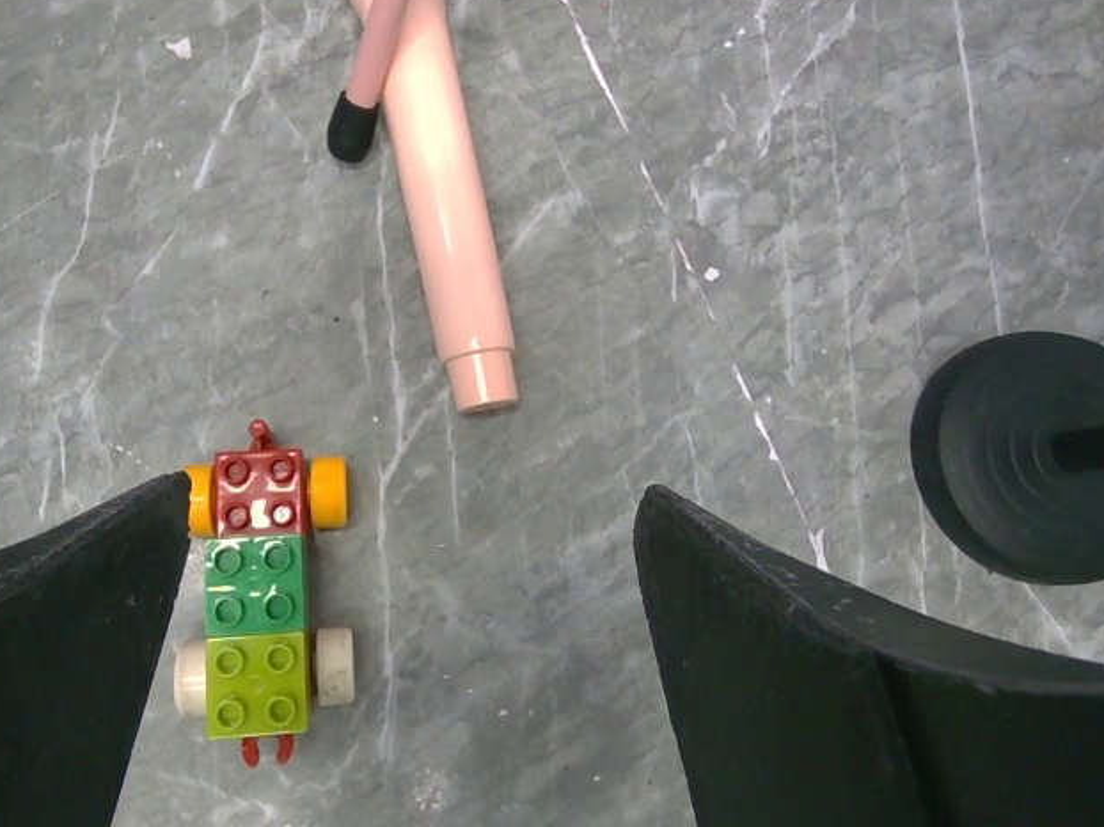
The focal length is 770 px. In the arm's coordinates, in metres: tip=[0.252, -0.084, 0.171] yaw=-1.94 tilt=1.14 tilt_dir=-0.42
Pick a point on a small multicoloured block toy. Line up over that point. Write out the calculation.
Small multicoloured block toy: at (268, 666)
Where the gripper would land: (385, 550)
Offset right in the picture ~ -0.037 m
Offset up in the picture ~ -0.040 m
Picture right, in the arm's axes = (cos(yaw), sin(yaw)) = (cos(-1.94), sin(-1.94)) = (-0.361, -0.933)
Picture up, in the arm's axes = (-sin(yaw), cos(yaw)) = (0.933, -0.361)
Move = offset right * picture right + offset up * picture up = -0.037 * (-0.361, -0.933) + (-0.040) * (0.933, -0.361) = (-0.024, 0.049) m
Target = tip + move = (0.252, -0.084) + (-0.024, 0.049) = (0.228, -0.035) m
Length of the move = sqrt((-0.024)**2 + 0.049**2) = 0.055 m
Lined up before the move (within 0.02 m)? 0.055 >= 0.02, so no
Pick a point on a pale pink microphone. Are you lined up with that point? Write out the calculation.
Pale pink microphone: at (430, 139)
Where the gripper would land: (385, 550)
Offset right in the picture ~ 0.013 m
Offset up in the picture ~ 0.160 m
Picture right, in the arm's axes = (cos(yaw), sin(yaw)) = (cos(-1.94), sin(-1.94)) = (-0.361, -0.933)
Picture up, in the arm's axes = (-sin(yaw), cos(yaw)) = (0.933, -0.361)
Move = offset right * picture right + offset up * picture up = 0.013 * (-0.361, -0.933) + 0.160 * (0.933, -0.361) = (0.145, -0.070) m
Target = tip + move = (0.252, -0.084) + (0.145, -0.070) = (0.397, -0.154) m
Length of the move = sqrt(0.145**2 + (-0.070)**2) = 0.161 m
Lined up (within 0.02 m)? 0.161 >= 0.02, so no
